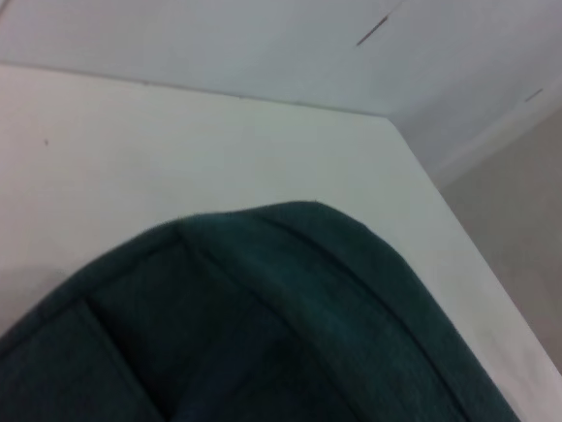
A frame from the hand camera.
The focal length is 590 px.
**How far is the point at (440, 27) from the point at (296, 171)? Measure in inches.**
10.4

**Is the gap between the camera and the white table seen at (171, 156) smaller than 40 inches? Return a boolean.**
True

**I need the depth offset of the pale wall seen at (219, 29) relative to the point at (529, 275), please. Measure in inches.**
-45.3

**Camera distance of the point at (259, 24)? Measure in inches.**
20.5

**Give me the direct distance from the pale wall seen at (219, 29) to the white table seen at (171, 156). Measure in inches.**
4.5

